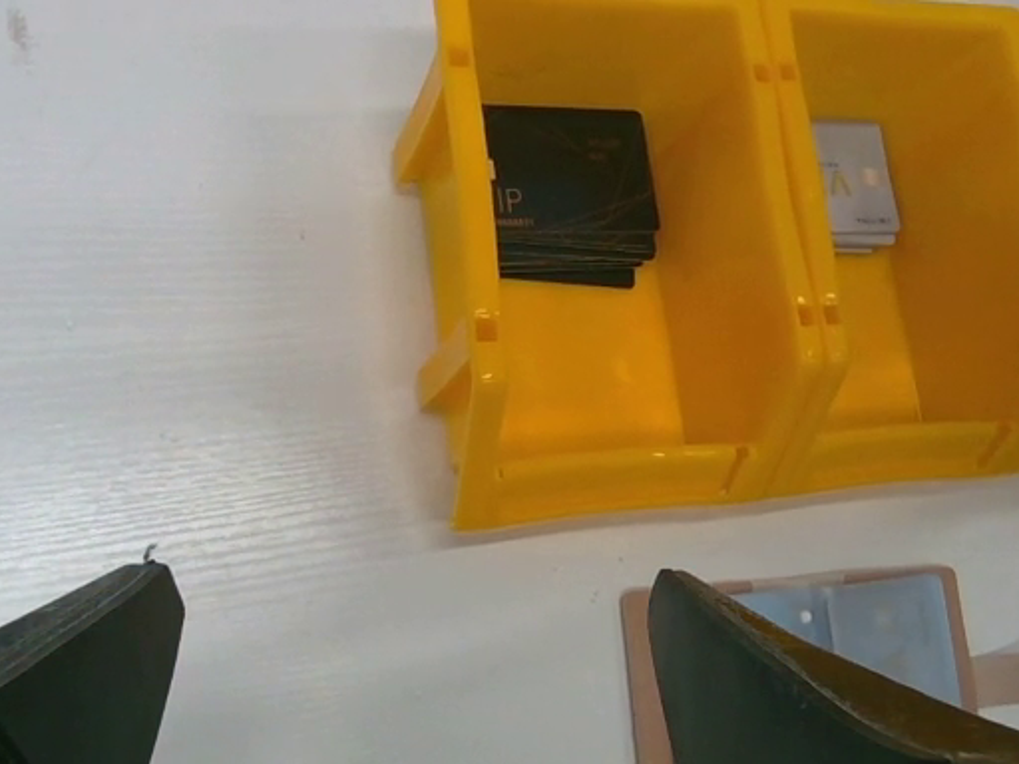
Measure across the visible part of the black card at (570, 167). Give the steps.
Physical size ≈ 5.1 cm
Edges: (568, 110), (574, 232)
Apparent size = √((574 − 568)² + (232 − 110)²) = 122 px
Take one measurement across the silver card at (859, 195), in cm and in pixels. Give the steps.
Physical size ≈ 5.9 cm
Edges: (847, 123), (869, 250)
Apparent size = √((869 − 847)² + (250 − 123)²) = 129 px
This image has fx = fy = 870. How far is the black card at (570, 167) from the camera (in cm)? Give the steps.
Distance = focal length × physical size ÷ apparent size = 870 × 5.1 ÷ 122 = 36.4 cm
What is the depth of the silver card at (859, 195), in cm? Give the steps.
Distance = focal length × physical size ÷ apparent size = 870 × 5.9 ÷ 129 = 39.8 cm
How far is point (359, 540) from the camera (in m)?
0.31
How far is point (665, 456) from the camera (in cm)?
29.9
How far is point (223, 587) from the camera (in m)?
0.30
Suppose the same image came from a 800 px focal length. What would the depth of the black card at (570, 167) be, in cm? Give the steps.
Distance = focal length × physical size ÷ apparent size = 800 × 5.1 ÷ 122 = 33.4 cm
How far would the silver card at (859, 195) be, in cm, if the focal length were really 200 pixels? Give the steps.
Distance = focal length × physical size ÷ apparent size = 200 × 5.9 ÷ 129 = 9.1 cm
